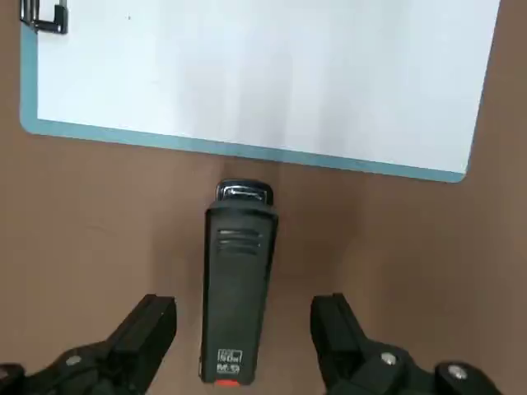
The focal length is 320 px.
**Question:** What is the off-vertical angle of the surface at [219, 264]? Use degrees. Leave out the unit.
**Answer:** 76

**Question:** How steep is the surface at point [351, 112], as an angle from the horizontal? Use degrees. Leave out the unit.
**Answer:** 1

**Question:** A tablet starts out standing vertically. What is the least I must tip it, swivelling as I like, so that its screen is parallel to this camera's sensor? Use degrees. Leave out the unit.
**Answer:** 83

